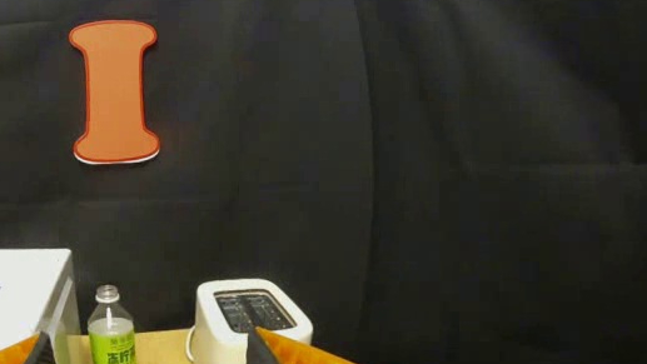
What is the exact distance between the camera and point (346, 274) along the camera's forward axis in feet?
2.89

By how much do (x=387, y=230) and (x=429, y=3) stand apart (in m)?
0.54

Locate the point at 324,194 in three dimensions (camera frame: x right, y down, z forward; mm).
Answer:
(3, 29, 833)

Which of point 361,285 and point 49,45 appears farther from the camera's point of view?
point 361,285

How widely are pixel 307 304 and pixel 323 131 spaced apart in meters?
0.41

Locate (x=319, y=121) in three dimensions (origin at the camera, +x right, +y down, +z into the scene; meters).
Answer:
(-0.004, -0.135, 0.815)

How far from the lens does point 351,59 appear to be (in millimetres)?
848

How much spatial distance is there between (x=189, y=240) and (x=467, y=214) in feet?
1.75

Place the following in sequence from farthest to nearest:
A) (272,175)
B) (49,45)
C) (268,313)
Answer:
(272,175) > (49,45) > (268,313)

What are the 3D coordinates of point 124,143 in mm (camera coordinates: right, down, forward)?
(-340, -77, 625)

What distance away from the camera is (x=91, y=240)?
2.003ft

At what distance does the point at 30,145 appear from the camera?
1.775 ft

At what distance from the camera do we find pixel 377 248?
2.905ft

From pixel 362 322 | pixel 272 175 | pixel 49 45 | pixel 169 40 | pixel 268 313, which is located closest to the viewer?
pixel 268 313

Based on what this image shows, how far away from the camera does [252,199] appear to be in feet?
2.48

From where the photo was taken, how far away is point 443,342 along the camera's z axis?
2.477ft

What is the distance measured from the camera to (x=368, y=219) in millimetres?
893

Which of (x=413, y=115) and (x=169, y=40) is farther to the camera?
(x=413, y=115)

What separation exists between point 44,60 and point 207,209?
43.3cm

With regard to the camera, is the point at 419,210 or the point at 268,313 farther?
the point at 419,210

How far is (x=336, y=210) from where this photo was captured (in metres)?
0.85

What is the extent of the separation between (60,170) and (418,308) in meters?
0.77

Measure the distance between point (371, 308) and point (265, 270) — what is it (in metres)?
0.28
